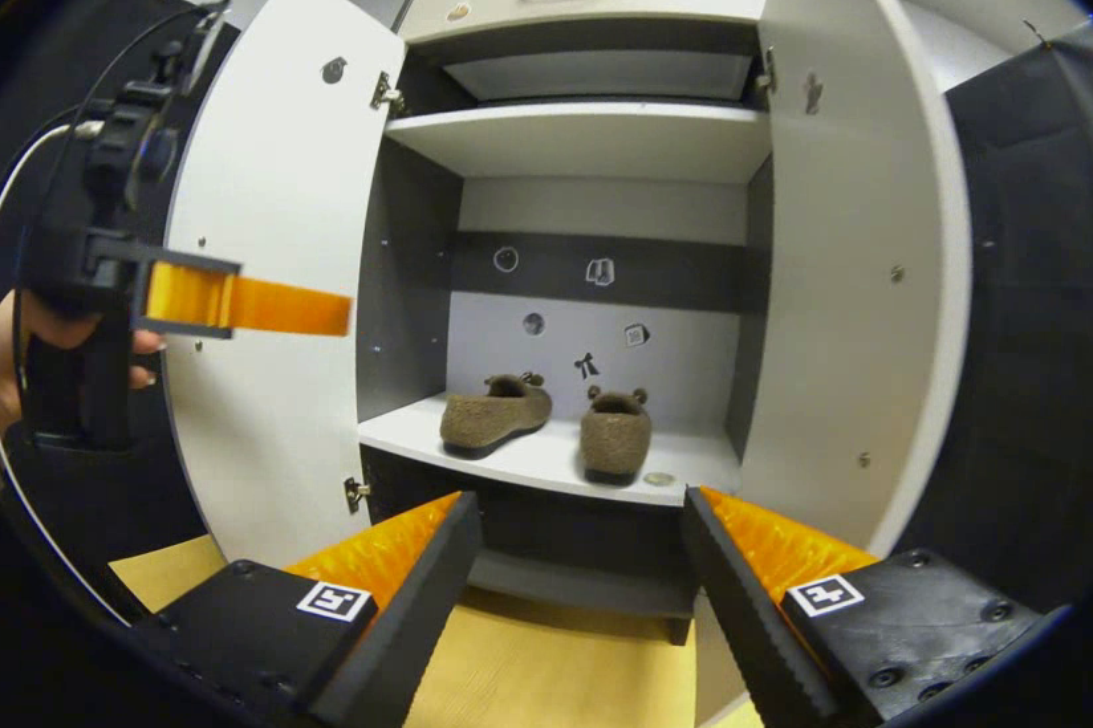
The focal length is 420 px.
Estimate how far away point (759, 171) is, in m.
0.54
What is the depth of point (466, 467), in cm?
43.6
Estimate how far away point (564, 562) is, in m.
0.49
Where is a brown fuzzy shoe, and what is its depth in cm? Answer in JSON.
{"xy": [617, 421], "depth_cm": 40.4}
